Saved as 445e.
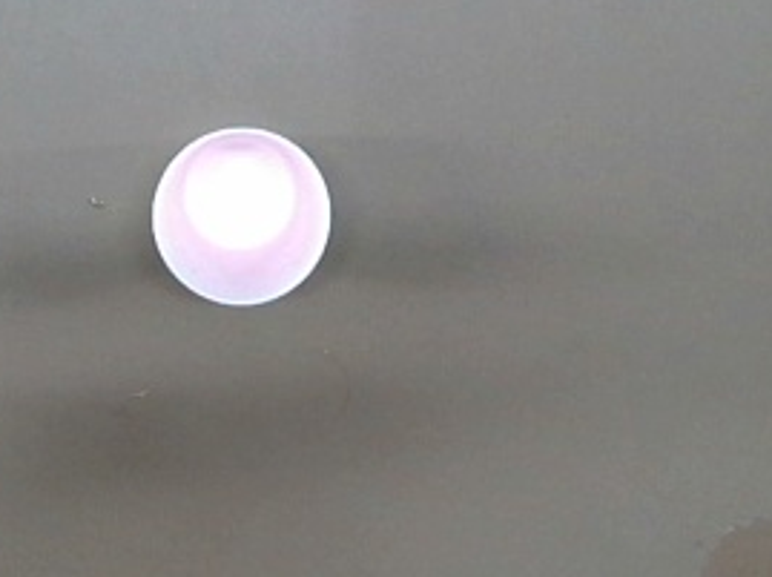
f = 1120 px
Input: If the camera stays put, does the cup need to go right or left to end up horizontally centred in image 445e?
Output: right
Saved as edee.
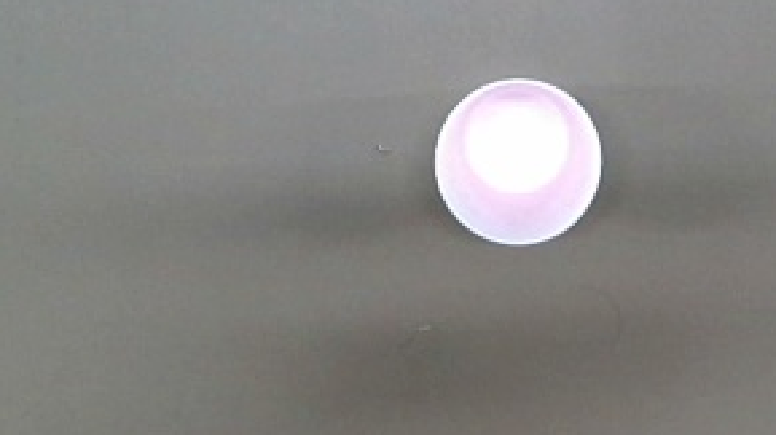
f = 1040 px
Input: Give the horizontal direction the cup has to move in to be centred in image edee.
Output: left
